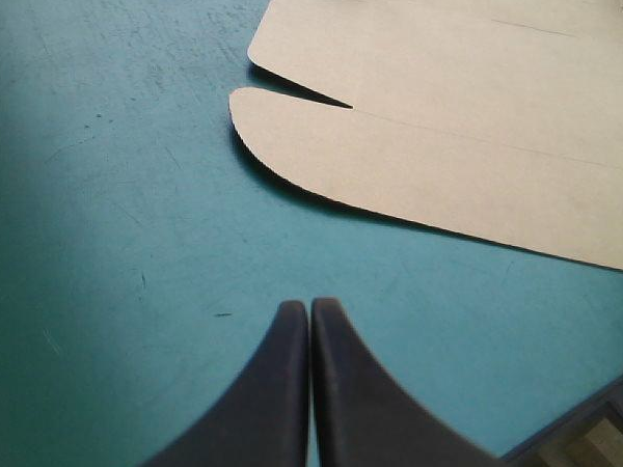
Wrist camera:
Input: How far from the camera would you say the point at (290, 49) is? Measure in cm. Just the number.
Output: 45.4
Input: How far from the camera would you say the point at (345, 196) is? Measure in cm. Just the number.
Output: 35.1
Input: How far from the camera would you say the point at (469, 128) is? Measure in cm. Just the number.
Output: 41.1
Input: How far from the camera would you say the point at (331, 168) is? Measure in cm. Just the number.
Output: 36.6
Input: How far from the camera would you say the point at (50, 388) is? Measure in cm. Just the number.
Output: 25.3
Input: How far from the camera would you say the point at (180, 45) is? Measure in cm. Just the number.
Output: 44.0
